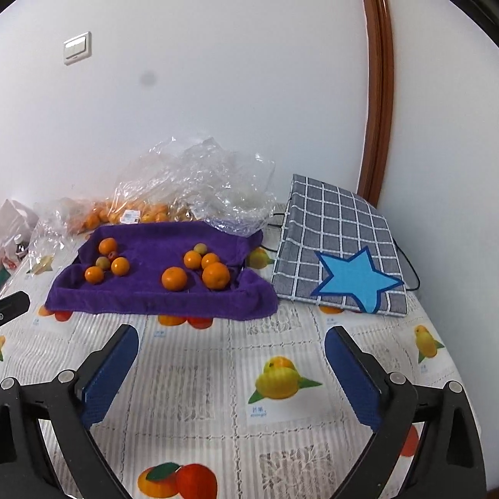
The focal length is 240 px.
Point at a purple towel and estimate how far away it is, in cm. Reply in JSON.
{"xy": [153, 248], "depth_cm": 46.6}
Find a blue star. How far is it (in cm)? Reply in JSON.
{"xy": [354, 278], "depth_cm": 35.7}
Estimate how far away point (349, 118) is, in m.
0.503
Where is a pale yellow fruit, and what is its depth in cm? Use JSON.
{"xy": [279, 383], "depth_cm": 25.0}
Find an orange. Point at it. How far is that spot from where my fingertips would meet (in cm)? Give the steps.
Where the fingertips would meet: pixel (233, 326), depth ≈ 12.9 cm
Orange: pixel (215, 276), depth ≈ 35.3 cm
Ahead = object depth − fingertip depth = 35.3 − 12.9 = 22.4 cm
Right of the fingertips ≈ -2.6 cm
Down from the fingertips ≈ -1.4 cm
Distance = √(ahead² + right² + down²) = √(22.4² + (-2.6)² + (-1.4)²) = 22.6 cm
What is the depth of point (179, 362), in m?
0.277
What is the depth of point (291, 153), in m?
0.574
